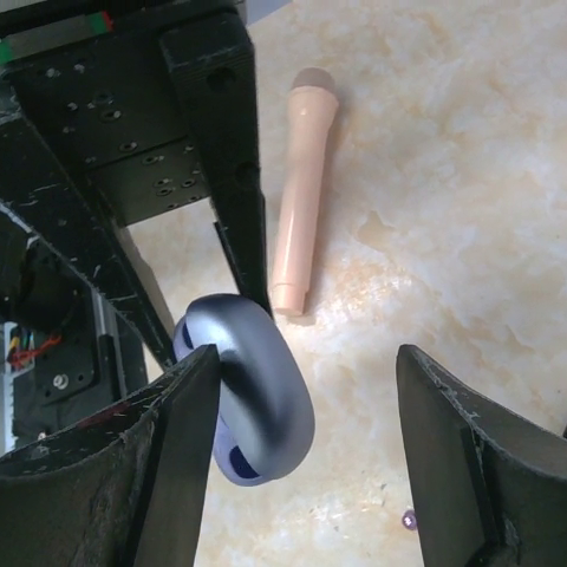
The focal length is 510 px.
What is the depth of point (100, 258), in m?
0.15
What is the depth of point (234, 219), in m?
0.16
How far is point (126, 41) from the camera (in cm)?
12.3
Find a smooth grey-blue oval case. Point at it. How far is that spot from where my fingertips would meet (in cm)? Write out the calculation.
Where the fingertips would meet: pixel (310, 357), depth ≈ 14.9 cm
Smooth grey-blue oval case: pixel (266, 424), depth ≈ 15.0 cm
Forward = object depth - fingertip depth = 15.0 - 14.9 = 0.1 cm
Right of the fingertips ≈ -1.3 cm
Down from the fingertips ≈ 2.0 cm
Total distance = √(forward² + right² + down²) = √(0.1² + (-1.3)² + 2.0²) = 2.4 cm
